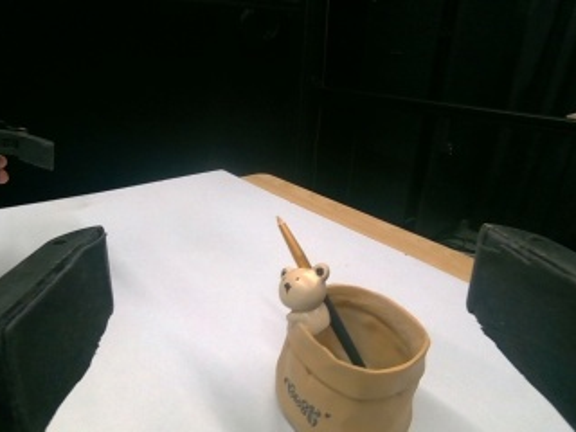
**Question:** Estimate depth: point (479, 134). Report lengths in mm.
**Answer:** 1799 mm

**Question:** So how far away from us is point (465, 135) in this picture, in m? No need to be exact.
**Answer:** 1.68 m

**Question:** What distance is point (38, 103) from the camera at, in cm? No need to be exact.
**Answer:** 88 cm

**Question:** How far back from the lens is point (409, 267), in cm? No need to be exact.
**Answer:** 45 cm

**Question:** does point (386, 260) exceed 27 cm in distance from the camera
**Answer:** yes

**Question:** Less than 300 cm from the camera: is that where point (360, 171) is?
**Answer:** yes

